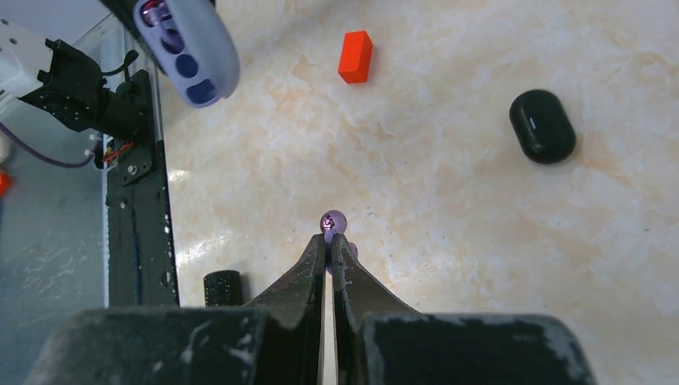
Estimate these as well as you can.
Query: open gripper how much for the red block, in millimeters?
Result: Somewhere near 33 millimetres.
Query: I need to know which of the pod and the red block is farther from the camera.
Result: I'd go with the red block.
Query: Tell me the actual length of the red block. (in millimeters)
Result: Maybe 56 millimetres.
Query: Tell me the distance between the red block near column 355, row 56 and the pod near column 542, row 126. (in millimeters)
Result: Straight line: 198 millimetres.
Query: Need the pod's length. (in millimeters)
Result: It's 66 millimetres long.
